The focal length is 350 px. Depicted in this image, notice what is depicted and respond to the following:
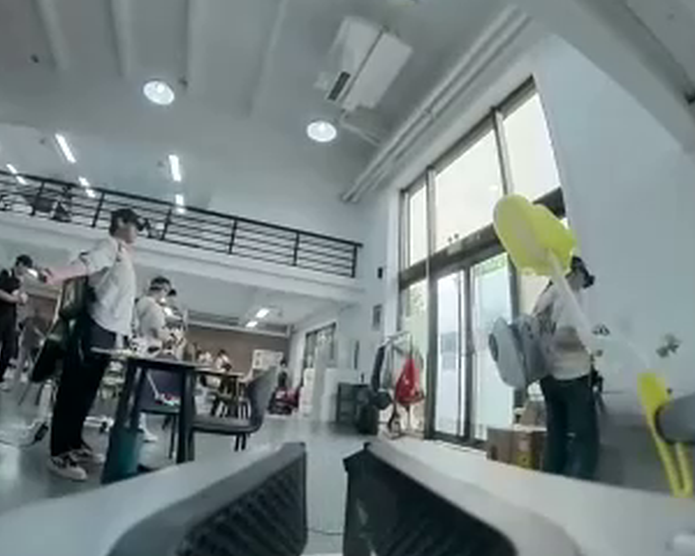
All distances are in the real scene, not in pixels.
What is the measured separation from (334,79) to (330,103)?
144.3 cm

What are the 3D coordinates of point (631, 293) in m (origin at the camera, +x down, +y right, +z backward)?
(0.121, 2.050, -2.151)

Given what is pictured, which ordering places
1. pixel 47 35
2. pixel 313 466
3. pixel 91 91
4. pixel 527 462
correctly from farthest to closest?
1. pixel 91 91
2. pixel 47 35
3. pixel 313 466
4. pixel 527 462

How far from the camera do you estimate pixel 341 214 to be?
7.032m

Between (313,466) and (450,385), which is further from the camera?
(450,385)

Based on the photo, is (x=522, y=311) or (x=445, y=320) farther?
(x=445, y=320)

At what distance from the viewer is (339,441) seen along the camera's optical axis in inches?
161.38

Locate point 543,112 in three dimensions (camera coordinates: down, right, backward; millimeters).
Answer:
(-1658, 1990, -3081)

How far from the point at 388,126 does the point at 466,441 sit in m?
5.120

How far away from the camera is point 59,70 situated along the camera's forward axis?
504.9 centimetres

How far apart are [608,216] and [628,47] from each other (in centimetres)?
144.4

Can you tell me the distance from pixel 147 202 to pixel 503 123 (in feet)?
19.787

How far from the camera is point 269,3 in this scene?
167.36 inches

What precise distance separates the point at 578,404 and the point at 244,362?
6.844 meters

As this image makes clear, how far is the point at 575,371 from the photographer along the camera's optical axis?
159.9 centimetres

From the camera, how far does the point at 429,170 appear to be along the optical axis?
5.441 m

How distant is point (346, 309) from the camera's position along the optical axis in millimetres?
6999

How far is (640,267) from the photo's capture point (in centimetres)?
210.1

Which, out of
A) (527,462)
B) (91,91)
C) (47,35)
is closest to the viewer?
(527,462)

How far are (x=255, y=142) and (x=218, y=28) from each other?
2.300 meters

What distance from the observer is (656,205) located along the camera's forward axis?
2.003 meters

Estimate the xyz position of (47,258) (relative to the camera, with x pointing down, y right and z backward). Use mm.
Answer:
(-331, -5547, -5227)

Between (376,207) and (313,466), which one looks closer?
(313,466)
